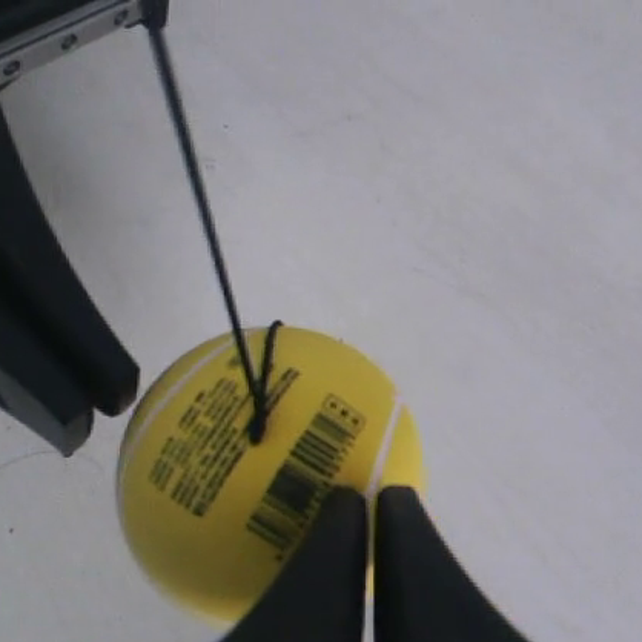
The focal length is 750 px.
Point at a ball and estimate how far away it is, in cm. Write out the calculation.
Position in the image: (217, 507)
Edges: (129, 544), (380, 370)
Span in pixels = sqrt((380 - 129)^2 + (544 - 370)^2) = 305 px
Physical span: about 4.7 cm
Depth = focal length * physical span / span in pixels = 750 * 4.7 / 305 = 11.6 cm
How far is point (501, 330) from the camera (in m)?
0.265
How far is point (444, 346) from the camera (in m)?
0.262
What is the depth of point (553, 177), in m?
0.308
